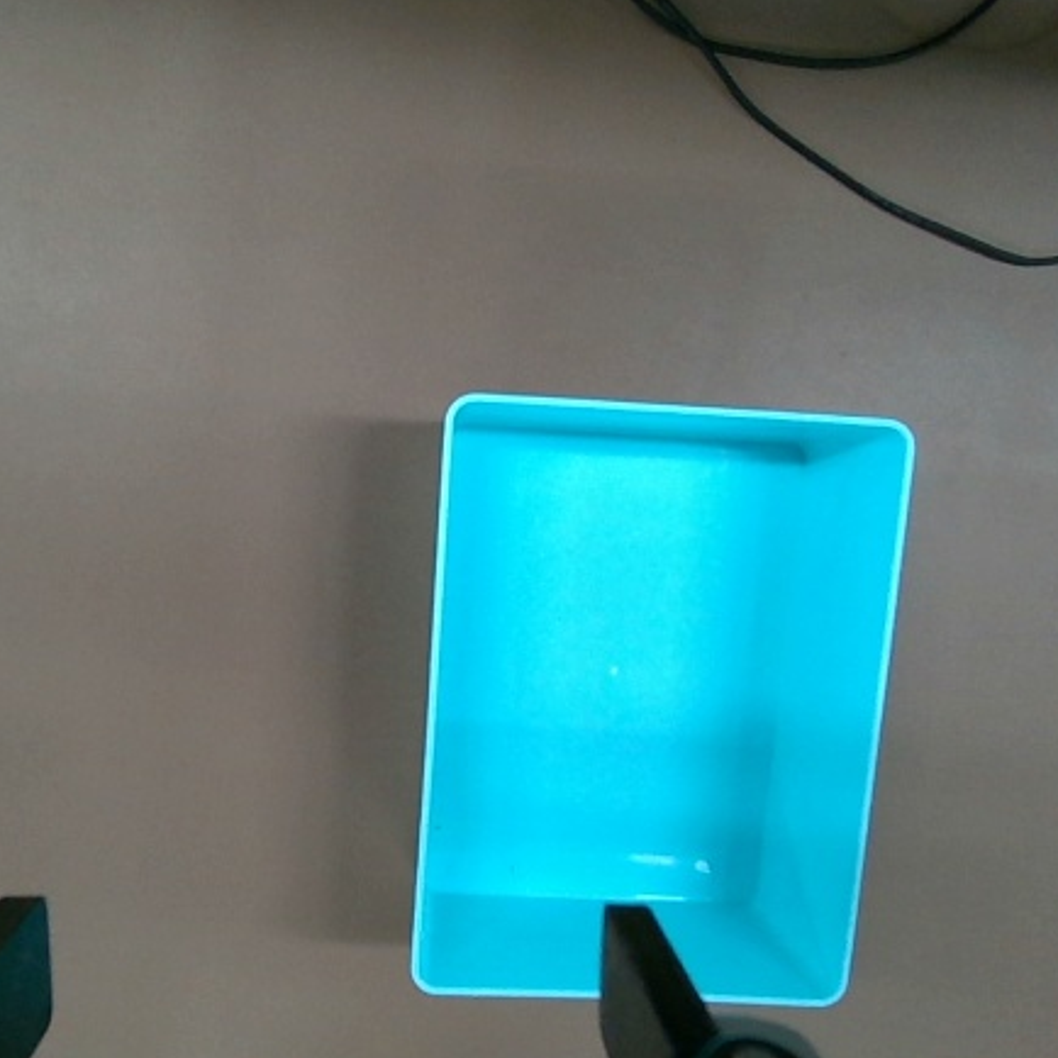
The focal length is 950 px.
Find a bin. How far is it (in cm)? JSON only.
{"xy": [659, 415], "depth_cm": 47.5}
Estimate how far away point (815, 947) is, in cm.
53.0
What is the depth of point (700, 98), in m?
0.552
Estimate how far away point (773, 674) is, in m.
0.593
